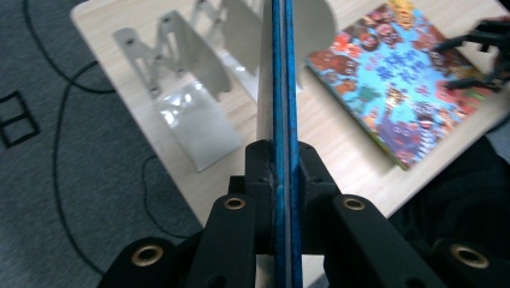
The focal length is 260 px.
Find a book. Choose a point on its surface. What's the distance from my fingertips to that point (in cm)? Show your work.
Where the fingertips would meet: at (277, 161), depth ≈ 11.4 cm
Book: at (381, 69), depth ≈ 46.5 cm
Ahead = object depth - fingertip depth = 46.5 - 11.4 = 35.1 cm
Right of the fingertips ≈ 21.7 cm
Down from the fingertips ≈ -14.2 cm
Distance = sqrt(ahead^2 + right^2 + down^2) = sqrt(35.1^2 + 21.7^2 + (-14.2)^2) = 43.6 cm
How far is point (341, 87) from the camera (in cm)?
44.4
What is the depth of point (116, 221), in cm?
95.3
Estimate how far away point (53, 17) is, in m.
1.127
